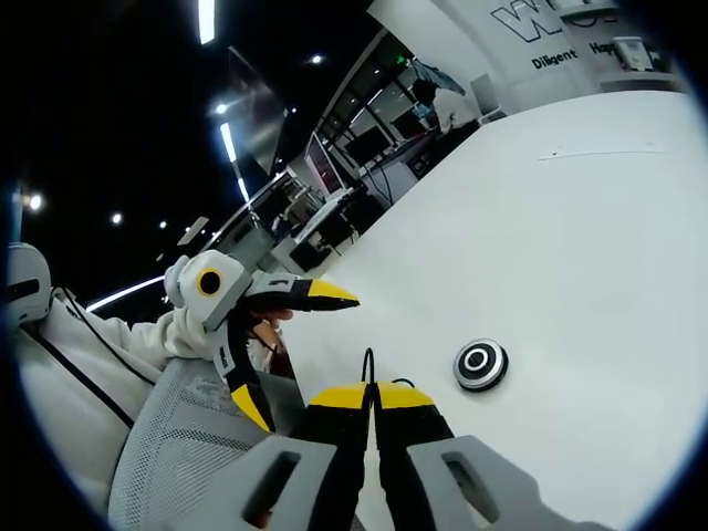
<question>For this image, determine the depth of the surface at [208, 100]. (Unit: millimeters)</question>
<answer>1640 millimeters.</answer>
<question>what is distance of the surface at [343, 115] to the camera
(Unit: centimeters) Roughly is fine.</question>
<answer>360 centimeters.</answer>
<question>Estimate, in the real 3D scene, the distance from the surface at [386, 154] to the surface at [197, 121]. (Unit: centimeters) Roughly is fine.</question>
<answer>235 centimeters.</answer>
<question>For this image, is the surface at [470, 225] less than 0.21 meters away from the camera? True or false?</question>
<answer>False.</answer>
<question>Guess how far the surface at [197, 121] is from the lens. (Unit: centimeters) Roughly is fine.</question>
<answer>182 centimeters.</answer>
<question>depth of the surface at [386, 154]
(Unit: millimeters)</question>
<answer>2429 millimeters.</answer>
